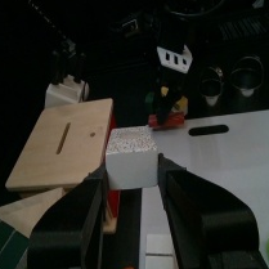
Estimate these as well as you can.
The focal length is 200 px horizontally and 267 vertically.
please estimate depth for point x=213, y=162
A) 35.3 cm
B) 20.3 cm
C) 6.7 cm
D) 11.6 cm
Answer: A)
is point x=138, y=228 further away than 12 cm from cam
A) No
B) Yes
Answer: B)
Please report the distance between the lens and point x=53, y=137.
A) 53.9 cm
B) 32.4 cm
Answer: B)
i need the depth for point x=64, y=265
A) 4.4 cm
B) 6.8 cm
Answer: B)
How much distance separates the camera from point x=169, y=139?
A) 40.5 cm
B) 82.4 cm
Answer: A)
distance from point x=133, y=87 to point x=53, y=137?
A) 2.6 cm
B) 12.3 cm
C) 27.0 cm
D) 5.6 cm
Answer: C)
